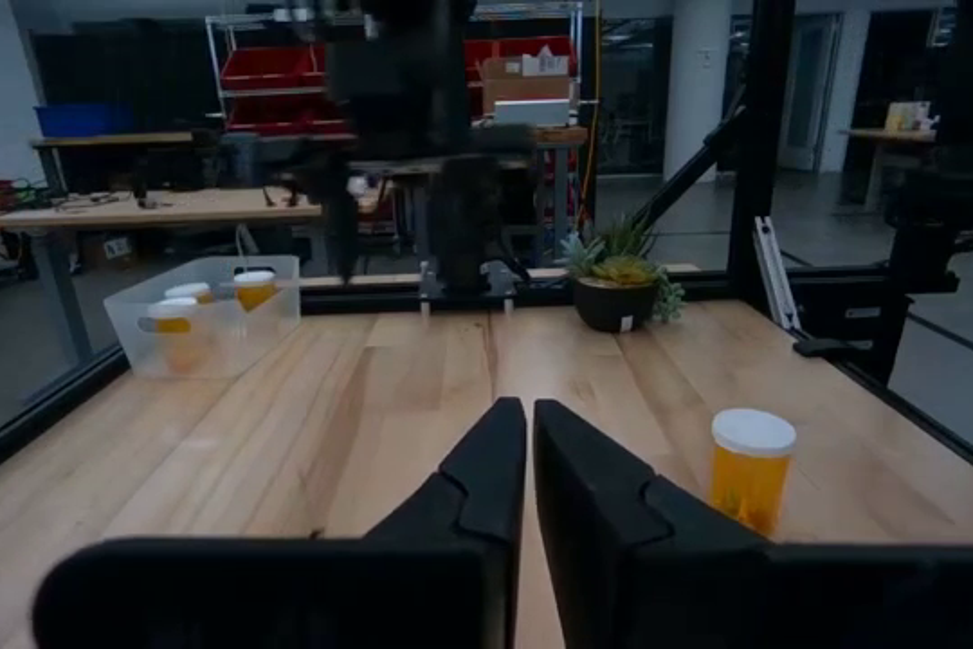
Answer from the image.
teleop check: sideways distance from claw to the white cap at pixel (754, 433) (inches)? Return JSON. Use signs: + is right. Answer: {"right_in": 5.7}
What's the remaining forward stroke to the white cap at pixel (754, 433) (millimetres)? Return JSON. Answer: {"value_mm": 200}
